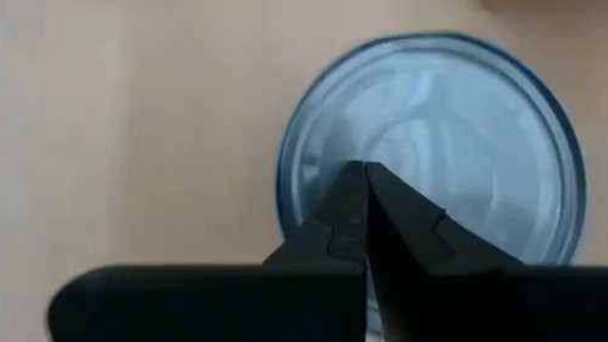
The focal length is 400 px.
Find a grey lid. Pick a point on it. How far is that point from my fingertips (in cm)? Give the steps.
Where the fingertips would meet: pixel (360, 189), depth: about 10.9 cm
Grey lid: pixel (428, 104), depth: about 11.7 cm
Ahead = object depth - fingertip depth = 11.7 - 10.9 = 0.8 cm
Right of the fingertips: about 2.1 cm
Down from the fingertips: about -2.4 cm
Distance = sqrt(ahead^2 + right^2 + down^2) = sqrt(0.8^2 + 2.1^2 + (-2.4)^2) = 3.3 cm
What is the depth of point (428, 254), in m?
0.061
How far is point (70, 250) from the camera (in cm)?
11.8
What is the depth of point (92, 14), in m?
0.121
